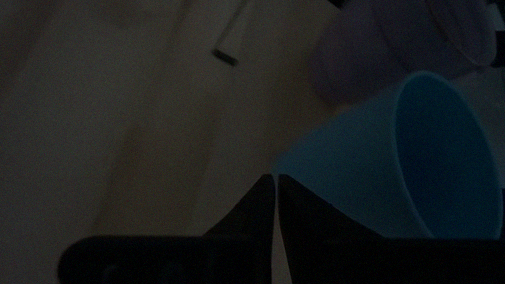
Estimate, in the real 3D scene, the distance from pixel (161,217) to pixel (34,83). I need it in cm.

About 18.4 cm, straight-line.

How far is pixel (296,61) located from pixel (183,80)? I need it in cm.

They're about 16.4 cm apart.

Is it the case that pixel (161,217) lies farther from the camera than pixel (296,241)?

yes

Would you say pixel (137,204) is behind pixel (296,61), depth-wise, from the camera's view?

yes

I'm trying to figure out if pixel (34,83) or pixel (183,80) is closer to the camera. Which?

The closer one is pixel (34,83).

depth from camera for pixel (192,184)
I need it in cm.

Maybe 30.6 cm.

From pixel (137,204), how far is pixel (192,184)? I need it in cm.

About 6.4 cm, straight-line.

